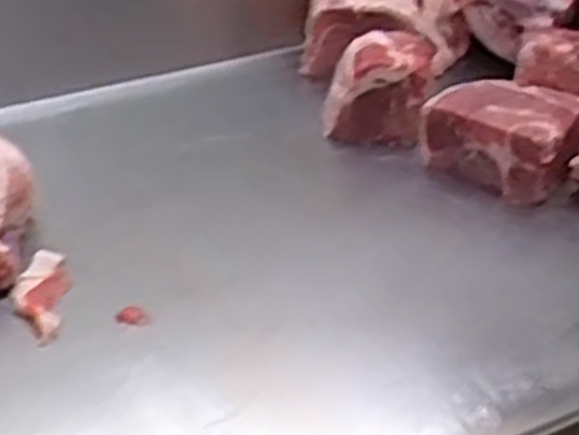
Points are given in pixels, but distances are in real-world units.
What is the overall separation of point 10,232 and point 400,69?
1.463ft

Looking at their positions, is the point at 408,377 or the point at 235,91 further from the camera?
the point at 235,91

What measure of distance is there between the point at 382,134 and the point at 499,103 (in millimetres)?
131

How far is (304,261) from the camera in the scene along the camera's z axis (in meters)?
1.00

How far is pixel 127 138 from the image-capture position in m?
1.12

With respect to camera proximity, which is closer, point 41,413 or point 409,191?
point 41,413

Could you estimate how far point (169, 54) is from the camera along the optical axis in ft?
4.20

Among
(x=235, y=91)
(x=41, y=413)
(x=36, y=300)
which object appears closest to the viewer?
(x=41, y=413)

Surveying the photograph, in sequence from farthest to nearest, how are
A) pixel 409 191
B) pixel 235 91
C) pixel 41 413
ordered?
pixel 235 91 > pixel 409 191 > pixel 41 413

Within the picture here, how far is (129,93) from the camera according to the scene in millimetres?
1187

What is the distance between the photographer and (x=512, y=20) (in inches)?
48.63

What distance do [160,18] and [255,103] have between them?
0.523 feet

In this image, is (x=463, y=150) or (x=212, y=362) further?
(x=463, y=150)

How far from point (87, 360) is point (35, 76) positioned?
52.4 centimetres

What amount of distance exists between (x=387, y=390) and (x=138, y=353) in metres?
0.21

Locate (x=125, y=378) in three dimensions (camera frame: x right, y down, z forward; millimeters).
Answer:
(-134, 131, 830)

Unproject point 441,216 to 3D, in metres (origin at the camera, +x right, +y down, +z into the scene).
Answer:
(0.155, -0.001, 1.043)

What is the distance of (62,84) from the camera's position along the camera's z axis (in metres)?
1.27

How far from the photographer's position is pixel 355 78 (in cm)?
111.0

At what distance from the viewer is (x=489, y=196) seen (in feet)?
3.55

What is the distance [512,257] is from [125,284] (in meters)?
0.37

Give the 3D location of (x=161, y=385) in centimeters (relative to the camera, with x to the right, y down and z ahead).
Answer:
(-10.3, 13.5, 81.9)

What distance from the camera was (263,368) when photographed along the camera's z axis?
858mm
